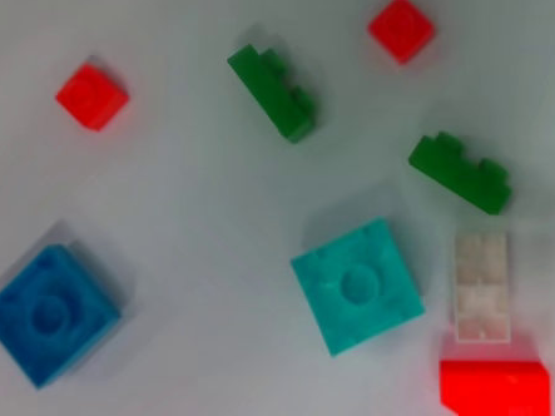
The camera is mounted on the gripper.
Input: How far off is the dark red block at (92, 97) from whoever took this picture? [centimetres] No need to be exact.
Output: About 25 cm.
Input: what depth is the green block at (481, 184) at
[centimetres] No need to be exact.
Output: Estimated at 23 cm.
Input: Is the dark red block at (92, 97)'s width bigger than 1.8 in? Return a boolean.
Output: false
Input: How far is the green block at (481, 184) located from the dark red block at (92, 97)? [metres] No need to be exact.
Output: Around 0.13 m, point to point.
